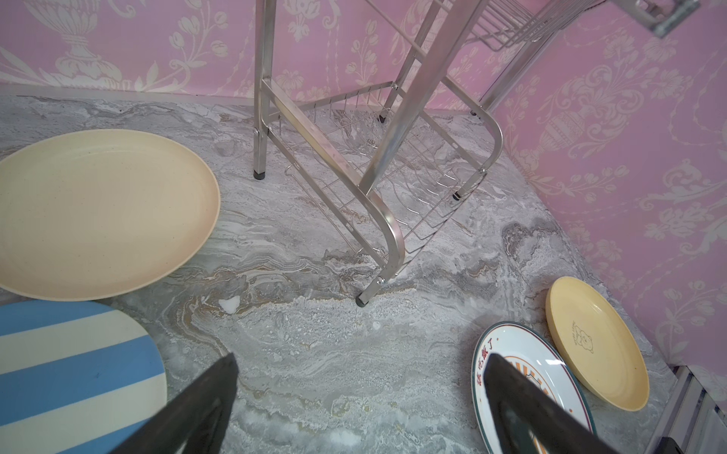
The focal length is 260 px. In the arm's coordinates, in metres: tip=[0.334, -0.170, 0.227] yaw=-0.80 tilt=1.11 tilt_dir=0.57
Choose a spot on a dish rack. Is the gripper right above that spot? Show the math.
Dish rack: at (392, 180)
Where the gripper would land: (281, 397)
Offset right in the image ≈ 0.152 m
Offset up in the image ≈ 0.325 m
Image right, in the arm's axes = (cos(yaw), sin(yaw)) = (cos(-0.80), sin(-0.80)) = (0.697, -0.717)
Image up, in the arm's axes = (-sin(yaw), cos(yaw)) = (0.717, 0.697)
Move = offset right · image right + offset up · image up = 0.152 · (0.697, -0.717) + 0.325 · (0.717, 0.697) = (0.339, 0.118) m
New position = tip + move = (0.334, -0.170) + (0.339, 0.118) = (0.673, -0.052) m
Length of the move = √(0.339² + 0.118²) = 0.359 m
Lined up (within 0.02 m)? 0.359 ≥ 0.02, so no
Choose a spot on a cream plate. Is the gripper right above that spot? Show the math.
Cream plate: at (109, 197)
Where the gripper would land: (281, 397)
Offset right in the image ≈ -0.219 m
Offset up in the image ≈ 0.178 m
Image right, in the arm's axes = (cos(yaw), sin(yaw)) = (cos(-0.80), sin(-0.80)) = (0.697, -0.717)
Image up, in the arm's axes = (-sin(yaw), cos(yaw)) = (0.717, 0.697)
Move = offset right · image right + offset up · image up = -0.219 · (0.697, -0.717) + 0.178 · (0.717, 0.697) = (-0.025, 0.281) m
New position = tip + move = (0.334, -0.170) + (-0.025, 0.281) = (0.309, 0.111) m
Length of the move = √((-0.025)² + 0.281²) = 0.282 m
Lined up (within 0.02 m)? 0.282 ≥ 0.02, so no
